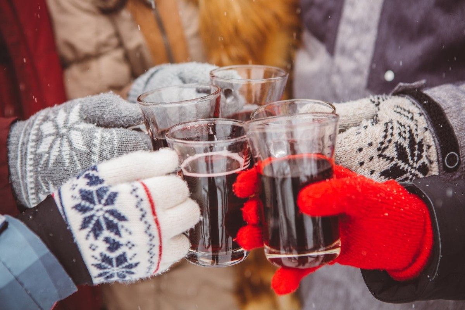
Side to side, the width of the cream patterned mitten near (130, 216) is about 10.2 centimeters.
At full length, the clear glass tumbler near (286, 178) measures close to 11.7 centimeters.
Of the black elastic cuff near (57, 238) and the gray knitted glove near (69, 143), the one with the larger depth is the gray knitted glove.
